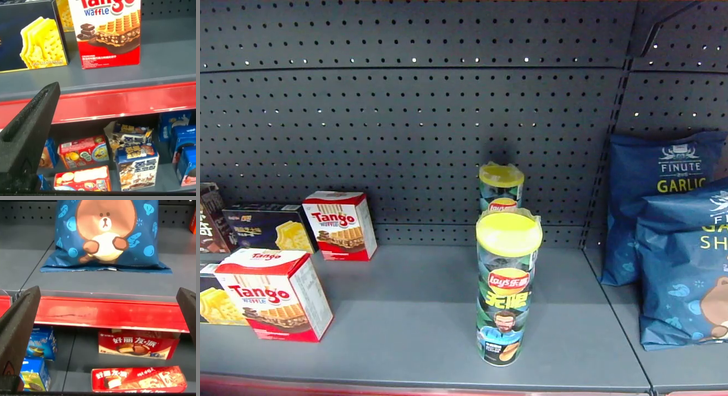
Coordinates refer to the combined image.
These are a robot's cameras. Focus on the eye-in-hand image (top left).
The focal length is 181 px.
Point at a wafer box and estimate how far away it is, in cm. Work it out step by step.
Location: (108, 30)
Endpoints: (75, 34), (140, 34)
Size in the image = 140 - 75 = 65 px
Real size ≈ 9.6 cm
Depth = focal length × real size / size in the image = 181 × 9.6 / 65 = 26.7 cm
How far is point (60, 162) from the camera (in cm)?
60.2
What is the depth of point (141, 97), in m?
0.259
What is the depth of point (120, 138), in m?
0.517
